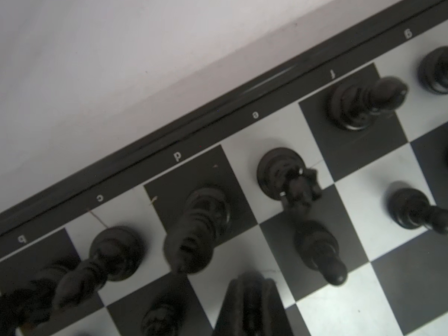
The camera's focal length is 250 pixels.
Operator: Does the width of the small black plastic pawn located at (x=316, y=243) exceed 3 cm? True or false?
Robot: false
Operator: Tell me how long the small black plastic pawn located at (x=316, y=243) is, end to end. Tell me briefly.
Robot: Maybe 2.7 cm.
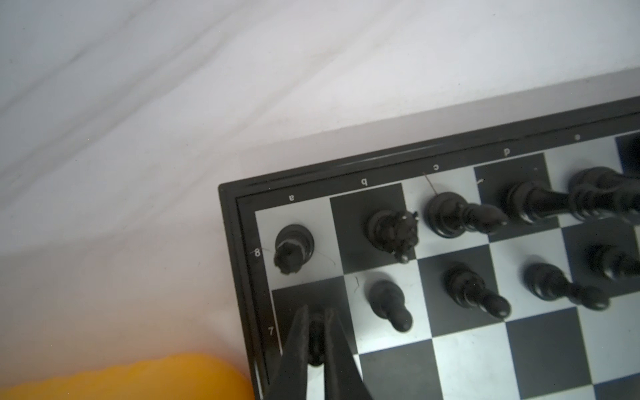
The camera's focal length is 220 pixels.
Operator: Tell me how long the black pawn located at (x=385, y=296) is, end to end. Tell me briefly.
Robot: Maybe 2.3 cm.
